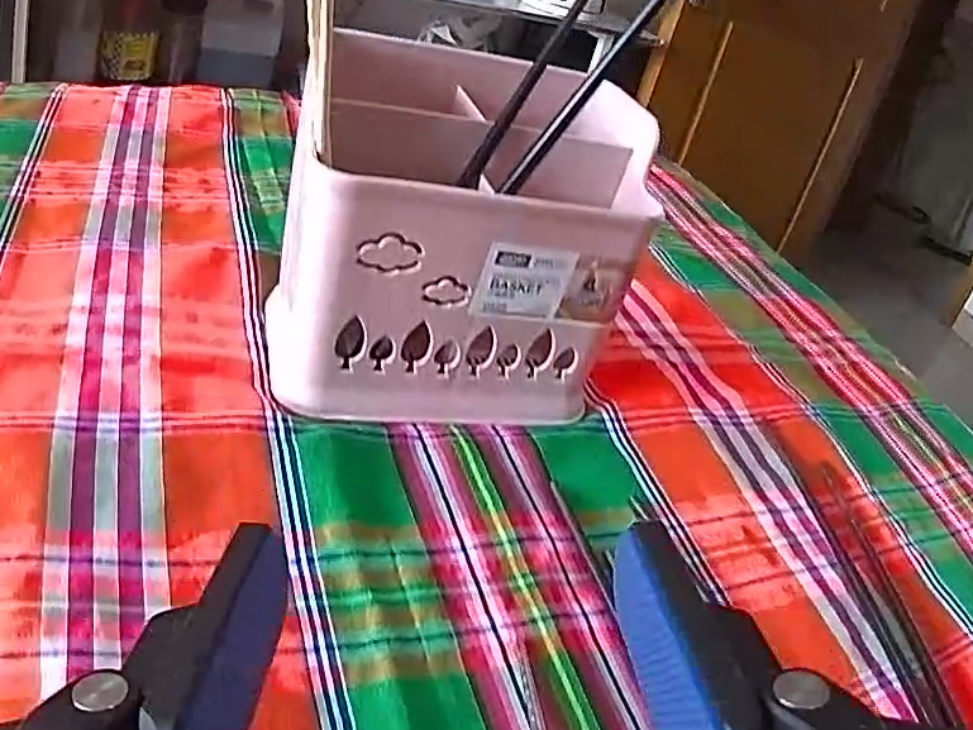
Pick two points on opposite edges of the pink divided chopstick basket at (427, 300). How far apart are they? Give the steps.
True size: about 17.1 cm
Edge pixels: (435, 420), (499, 57)
Size in the image = sqrt((499 - 435)^2 + (420 - 57)^2) = 369 px
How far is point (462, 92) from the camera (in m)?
0.347
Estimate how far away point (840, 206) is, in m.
3.099
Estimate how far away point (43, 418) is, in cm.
27.2
